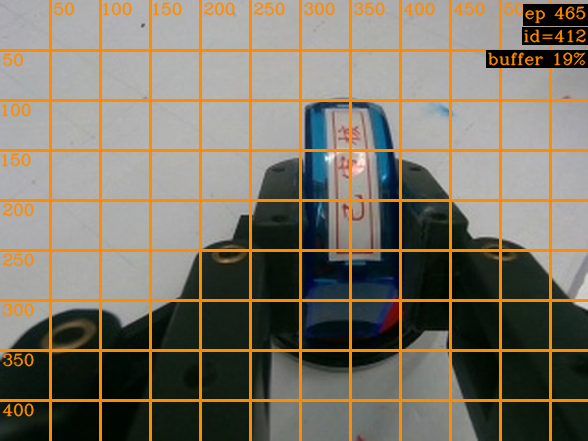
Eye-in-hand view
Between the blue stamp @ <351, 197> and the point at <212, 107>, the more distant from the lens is the point at <212, 107>.
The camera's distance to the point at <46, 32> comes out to 0.221 m.
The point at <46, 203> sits 0.167 m from the camera.
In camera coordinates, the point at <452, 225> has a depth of 0.078 m.
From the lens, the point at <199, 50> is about 0.207 m away.
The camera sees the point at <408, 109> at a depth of 0.178 m.
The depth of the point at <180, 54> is 0.206 m.
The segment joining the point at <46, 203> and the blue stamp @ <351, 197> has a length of 0.136 m.
